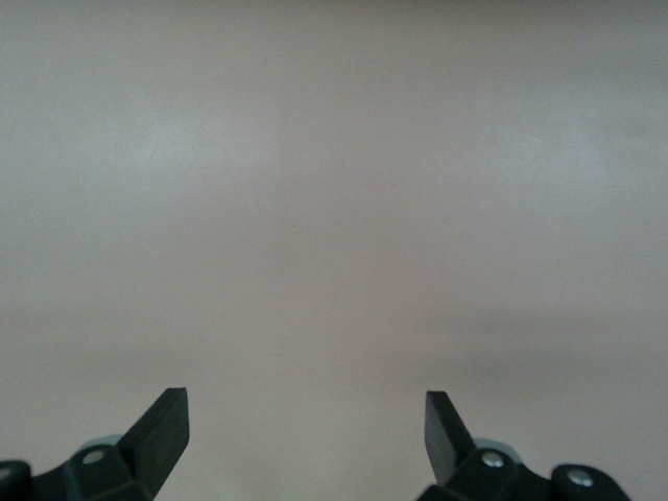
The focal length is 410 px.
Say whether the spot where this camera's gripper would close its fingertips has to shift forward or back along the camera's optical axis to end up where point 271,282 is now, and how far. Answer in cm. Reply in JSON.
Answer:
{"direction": "forward", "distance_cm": 42.4}

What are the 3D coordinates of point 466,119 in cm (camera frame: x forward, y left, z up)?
(55.9, -18.0, 18.4)

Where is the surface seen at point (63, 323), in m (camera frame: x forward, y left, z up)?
(0.599, 0.410, -0.106)

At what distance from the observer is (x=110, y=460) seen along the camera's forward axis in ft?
0.350

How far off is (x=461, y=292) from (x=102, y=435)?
0.589 meters

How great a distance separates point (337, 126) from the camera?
0.563m

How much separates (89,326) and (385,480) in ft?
1.666

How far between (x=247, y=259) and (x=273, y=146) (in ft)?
0.540

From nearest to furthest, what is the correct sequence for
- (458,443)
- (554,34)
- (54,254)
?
1. (458,443)
2. (554,34)
3. (54,254)

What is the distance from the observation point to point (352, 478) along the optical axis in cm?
62.0

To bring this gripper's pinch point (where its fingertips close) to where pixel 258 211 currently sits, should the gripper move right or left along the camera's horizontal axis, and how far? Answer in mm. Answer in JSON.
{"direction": "left", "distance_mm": 101}

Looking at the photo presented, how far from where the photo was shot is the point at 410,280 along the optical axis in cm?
58.5

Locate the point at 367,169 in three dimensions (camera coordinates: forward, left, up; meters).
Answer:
(0.569, -0.044, 0.116)

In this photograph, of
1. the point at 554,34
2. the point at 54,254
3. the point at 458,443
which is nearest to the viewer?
the point at 458,443

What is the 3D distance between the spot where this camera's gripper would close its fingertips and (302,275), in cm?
42.5

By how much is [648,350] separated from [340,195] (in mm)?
507

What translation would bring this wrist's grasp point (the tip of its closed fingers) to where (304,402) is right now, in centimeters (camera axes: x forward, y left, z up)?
(44.4, 3.8, -16.7)

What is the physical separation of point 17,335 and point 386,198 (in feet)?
1.929

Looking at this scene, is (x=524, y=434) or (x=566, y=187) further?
(x=524, y=434)

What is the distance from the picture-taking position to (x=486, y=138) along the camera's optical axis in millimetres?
562

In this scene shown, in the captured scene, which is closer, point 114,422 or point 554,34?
point 554,34

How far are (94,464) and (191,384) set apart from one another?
548 mm

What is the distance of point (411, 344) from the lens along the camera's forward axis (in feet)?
1.953

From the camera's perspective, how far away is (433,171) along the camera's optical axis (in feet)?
1.863

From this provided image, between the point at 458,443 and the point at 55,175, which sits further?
the point at 55,175

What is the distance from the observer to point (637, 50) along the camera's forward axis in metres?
0.546

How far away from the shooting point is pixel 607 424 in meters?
0.602
